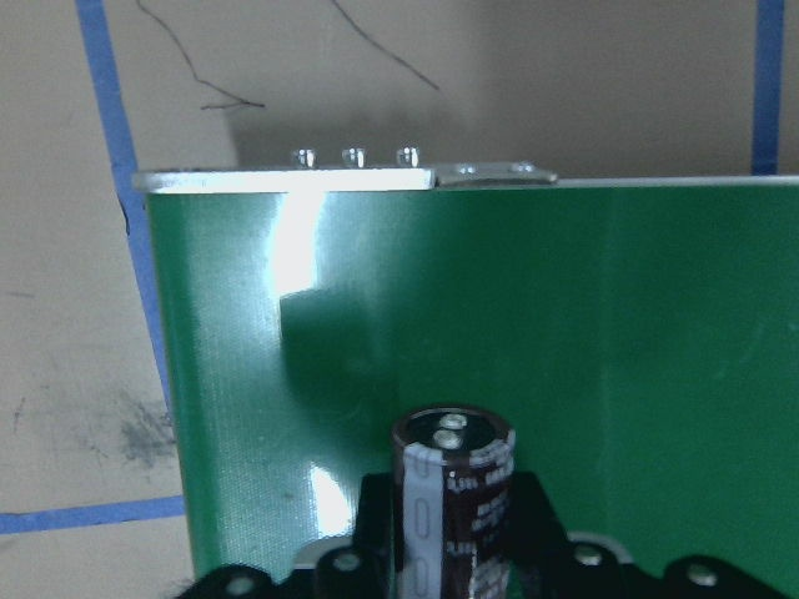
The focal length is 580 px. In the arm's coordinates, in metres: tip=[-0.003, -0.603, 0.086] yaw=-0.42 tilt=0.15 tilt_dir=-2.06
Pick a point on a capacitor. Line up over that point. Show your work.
Capacitor: pixel (453, 449)
Going straight down, the gripper lands at: (447, 508)
Error right in the picture: about 0.000 m
Error up in the picture: about 0.030 m
Picture right, in the arm's axes = (cos(yaw), sin(yaw)) = (cos(-0.42), sin(-0.42)) = (0.913, -0.408)
Picture up, in the arm's axes = (-sin(yaw), cos(yaw)) = (0.408, 0.913)
Move = error right * picture right + error up * picture up = 0.000 * (0.913, -0.408) + 0.030 * (0.408, 0.913) = (0.012, 0.027) m
Goal = tip + move = (-0.003, -0.603) + (0.012, 0.027) = (0.009, -0.576) m
Length of the move = sqrt(0.012^2 + 0.027^2) = 0.030 m
Lined up already (within 0.02 m)? 0.030 >= 0.02, so no
